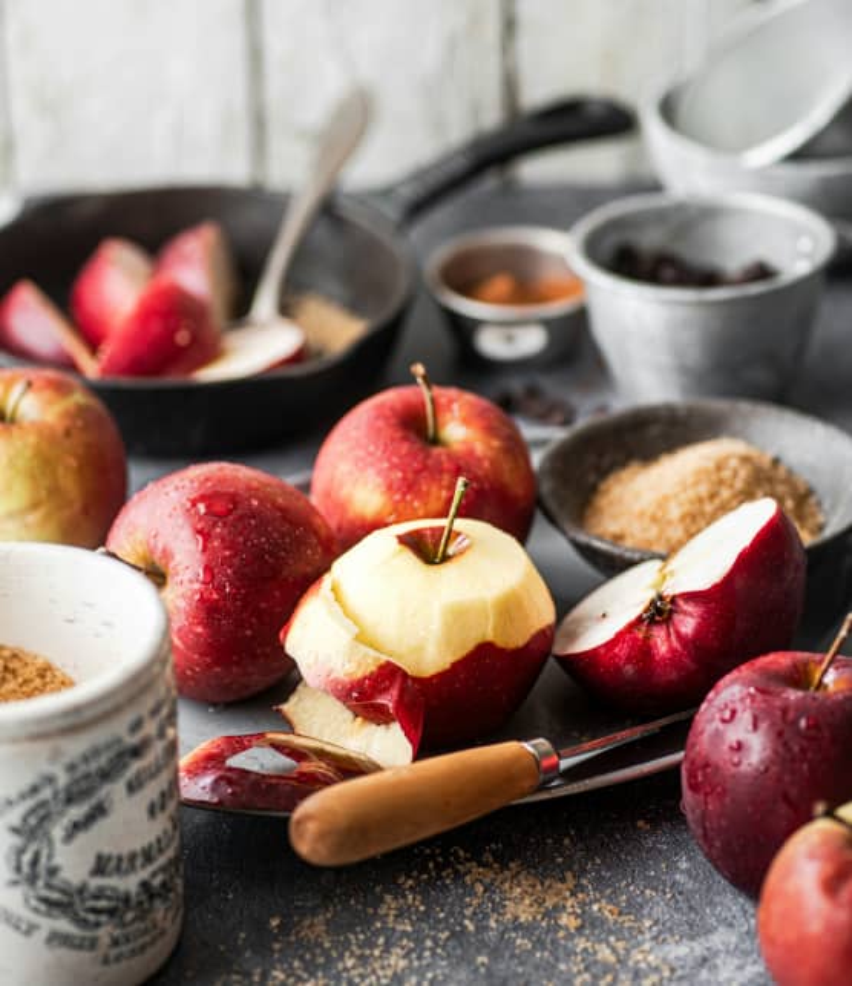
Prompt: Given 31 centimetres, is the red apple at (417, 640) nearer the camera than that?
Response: no

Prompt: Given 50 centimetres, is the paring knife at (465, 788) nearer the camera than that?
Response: no

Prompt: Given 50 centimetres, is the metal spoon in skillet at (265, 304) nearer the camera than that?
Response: no

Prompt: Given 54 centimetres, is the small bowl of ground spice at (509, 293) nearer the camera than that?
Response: no

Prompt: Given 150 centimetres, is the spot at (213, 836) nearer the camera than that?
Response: yes

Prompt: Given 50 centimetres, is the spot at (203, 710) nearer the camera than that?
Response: no

